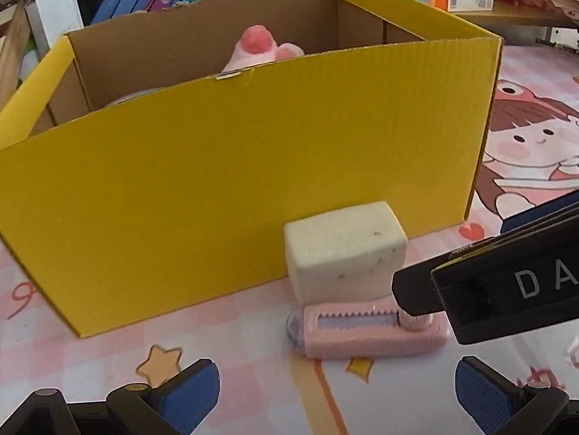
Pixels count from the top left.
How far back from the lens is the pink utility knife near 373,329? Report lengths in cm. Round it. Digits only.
18
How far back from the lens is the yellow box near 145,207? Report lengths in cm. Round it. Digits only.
16
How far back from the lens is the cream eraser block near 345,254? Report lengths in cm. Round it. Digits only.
18
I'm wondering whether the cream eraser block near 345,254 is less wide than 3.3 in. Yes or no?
yes
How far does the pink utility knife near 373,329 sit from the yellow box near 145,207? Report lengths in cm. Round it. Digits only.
11
